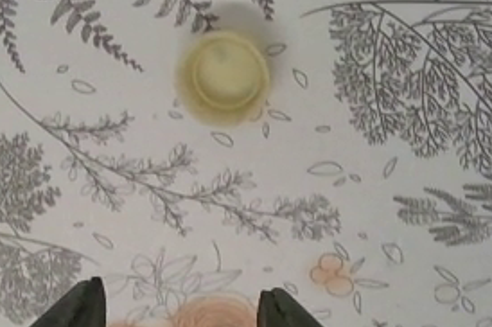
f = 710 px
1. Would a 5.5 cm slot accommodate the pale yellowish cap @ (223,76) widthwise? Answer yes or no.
Yes
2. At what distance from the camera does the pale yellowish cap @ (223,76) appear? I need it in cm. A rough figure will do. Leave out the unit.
23
